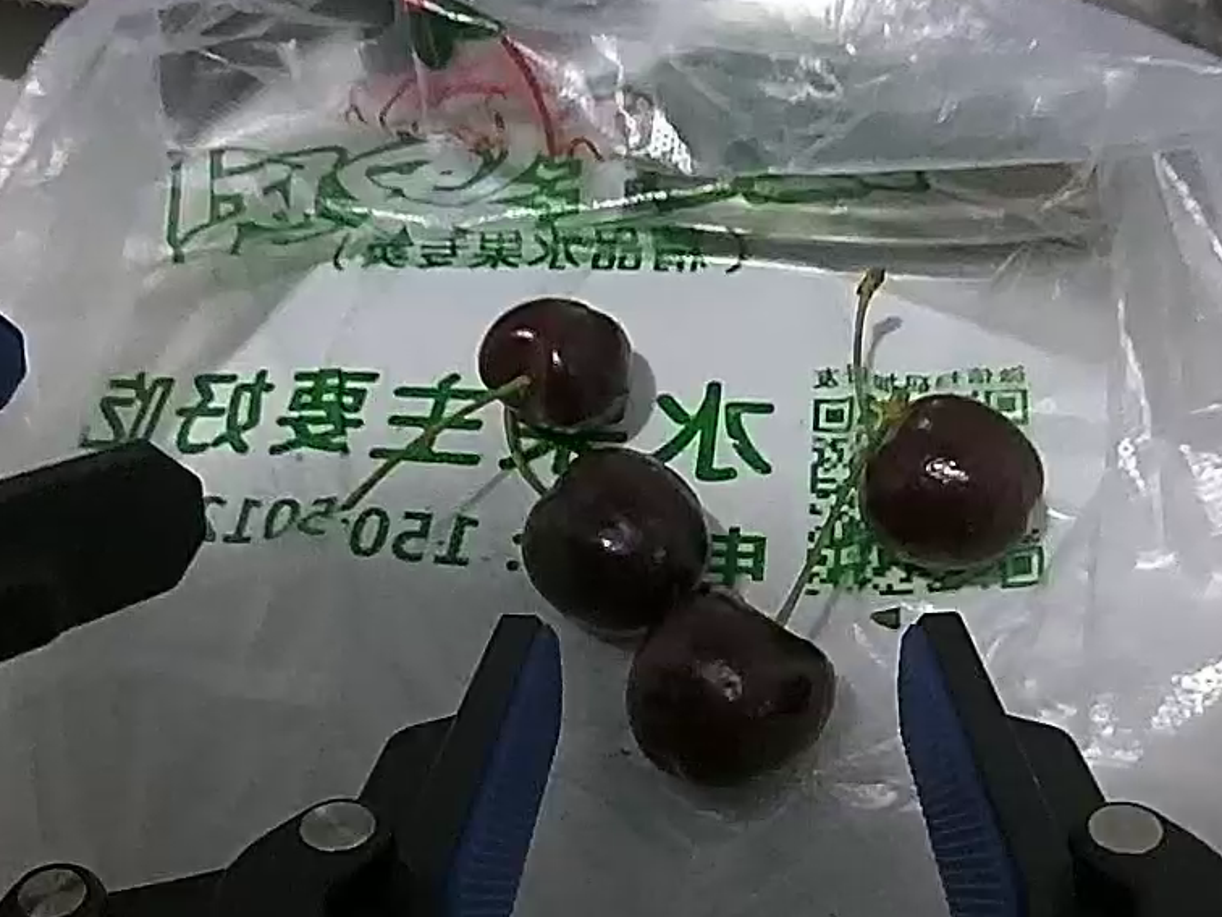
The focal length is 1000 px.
Query: I'm curious how wide the cherry at x=728, y=694 is. [millimetres] A rough figure will do. Write numbers in words.
Result: Twenty-six millimetres.
